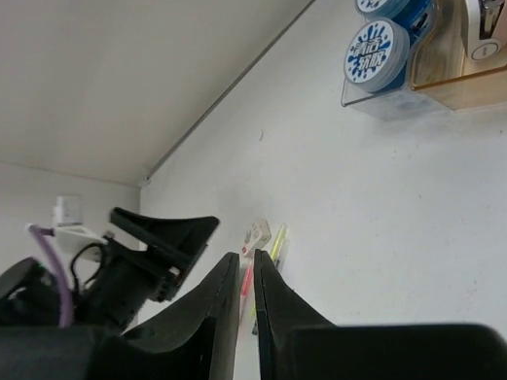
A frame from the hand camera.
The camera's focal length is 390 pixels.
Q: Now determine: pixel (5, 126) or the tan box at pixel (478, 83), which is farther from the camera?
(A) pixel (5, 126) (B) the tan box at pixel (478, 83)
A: A
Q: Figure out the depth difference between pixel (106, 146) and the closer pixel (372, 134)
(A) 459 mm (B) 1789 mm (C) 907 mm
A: A
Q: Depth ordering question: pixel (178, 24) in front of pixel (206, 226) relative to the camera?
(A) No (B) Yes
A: A
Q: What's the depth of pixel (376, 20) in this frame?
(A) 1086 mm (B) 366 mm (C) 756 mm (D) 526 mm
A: B
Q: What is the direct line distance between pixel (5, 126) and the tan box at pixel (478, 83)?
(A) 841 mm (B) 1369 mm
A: A
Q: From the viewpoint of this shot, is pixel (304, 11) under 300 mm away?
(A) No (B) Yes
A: A
